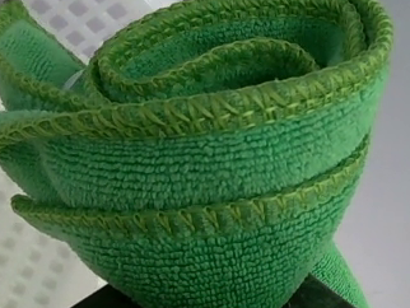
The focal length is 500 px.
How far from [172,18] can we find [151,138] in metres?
0.04

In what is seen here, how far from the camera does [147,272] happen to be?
0.08 meters

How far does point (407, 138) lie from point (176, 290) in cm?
21.9

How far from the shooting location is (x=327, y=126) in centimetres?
7.3

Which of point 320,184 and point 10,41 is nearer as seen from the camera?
point 320,184

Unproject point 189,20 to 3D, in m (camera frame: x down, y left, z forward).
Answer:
(-0.026, 0.003, 0.099)

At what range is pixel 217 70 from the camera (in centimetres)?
9.5

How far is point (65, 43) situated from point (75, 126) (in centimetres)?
19.0

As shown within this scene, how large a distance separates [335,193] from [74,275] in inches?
9.57

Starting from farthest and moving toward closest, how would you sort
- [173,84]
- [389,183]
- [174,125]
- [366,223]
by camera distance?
[366,223], [389,183], [173,84], [174,125]

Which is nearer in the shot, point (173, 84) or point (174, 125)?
point (174, 125)

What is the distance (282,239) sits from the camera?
3.10 inches

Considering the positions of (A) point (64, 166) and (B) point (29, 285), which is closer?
(A) point (64, 166)

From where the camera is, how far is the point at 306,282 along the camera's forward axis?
0.10 meters

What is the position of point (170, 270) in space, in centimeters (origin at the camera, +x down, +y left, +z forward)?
(1.9, 0.6, 7.9)

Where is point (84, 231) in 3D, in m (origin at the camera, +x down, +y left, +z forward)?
(0.012, 0.019, 0.079)

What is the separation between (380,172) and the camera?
29.7cm

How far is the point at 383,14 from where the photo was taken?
86 millimetres

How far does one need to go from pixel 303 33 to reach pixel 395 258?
0.32 meters

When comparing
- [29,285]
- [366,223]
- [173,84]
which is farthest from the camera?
[366,223]

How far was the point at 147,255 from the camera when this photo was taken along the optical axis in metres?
0.08

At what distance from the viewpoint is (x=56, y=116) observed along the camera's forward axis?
7.4cm
